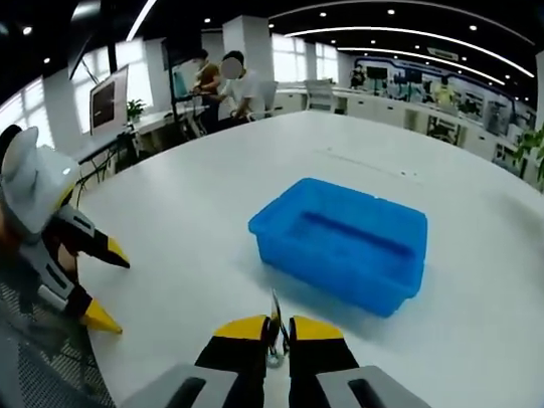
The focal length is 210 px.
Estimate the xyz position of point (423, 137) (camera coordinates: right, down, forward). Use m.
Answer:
(0.628, -0.287, 0.688)

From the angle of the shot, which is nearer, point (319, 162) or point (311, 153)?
point (319, 162)

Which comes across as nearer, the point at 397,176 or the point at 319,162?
the point at 397,176

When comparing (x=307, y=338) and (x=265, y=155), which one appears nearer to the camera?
(x=307, y=338)

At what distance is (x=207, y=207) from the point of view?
33.5 cm

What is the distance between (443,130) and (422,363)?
193.05 inches

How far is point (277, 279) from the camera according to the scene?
0.691ft

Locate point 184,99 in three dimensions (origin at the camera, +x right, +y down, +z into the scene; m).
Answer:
(-0.749, -0.896, 1.556)

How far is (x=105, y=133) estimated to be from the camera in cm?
58.0

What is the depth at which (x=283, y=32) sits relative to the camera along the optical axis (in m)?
4.158

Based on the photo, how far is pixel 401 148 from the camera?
1.812ft

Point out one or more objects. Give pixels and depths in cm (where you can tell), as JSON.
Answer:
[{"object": "tub", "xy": [345, 243], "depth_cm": 24.2}, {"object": "thin metal tweezers", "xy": [275, 311]}]

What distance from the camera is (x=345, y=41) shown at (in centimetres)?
453.7

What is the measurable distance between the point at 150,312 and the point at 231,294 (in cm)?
9.3

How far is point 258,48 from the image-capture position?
10.792ft

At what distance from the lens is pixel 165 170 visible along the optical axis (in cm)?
50.2

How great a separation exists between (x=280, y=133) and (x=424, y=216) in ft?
1.903
